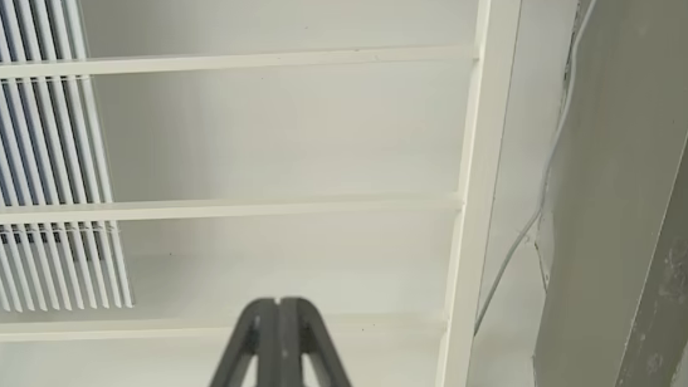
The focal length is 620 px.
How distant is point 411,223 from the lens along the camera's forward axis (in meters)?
1.10

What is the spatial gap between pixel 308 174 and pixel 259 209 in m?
0.27

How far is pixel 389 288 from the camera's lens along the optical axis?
1.11 metres

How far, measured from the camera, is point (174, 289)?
1072 millimetres

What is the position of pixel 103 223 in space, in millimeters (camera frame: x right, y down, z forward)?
(-354, 42, 875)

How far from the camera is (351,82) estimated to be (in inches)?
40.15

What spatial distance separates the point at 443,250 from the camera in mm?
1124

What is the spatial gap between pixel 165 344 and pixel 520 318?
24.80 inches

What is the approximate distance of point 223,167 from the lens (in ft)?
3.47

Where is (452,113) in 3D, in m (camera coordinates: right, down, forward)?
(0.173, -0.127, 1.052)

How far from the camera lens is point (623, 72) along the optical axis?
81.3 centimetres

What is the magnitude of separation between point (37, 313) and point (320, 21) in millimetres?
646

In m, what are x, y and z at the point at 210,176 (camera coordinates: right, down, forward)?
(-0.231, -0.030, 1.063)

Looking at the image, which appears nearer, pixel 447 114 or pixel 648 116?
pixel 648 116

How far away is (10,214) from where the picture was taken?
2.640 feet

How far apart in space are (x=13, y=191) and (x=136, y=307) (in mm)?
320

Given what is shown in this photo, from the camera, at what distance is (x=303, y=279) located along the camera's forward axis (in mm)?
1103

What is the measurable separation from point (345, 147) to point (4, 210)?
0.55 meters

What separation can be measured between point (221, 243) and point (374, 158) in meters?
0.30

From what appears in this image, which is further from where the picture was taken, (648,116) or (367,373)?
(367,373)
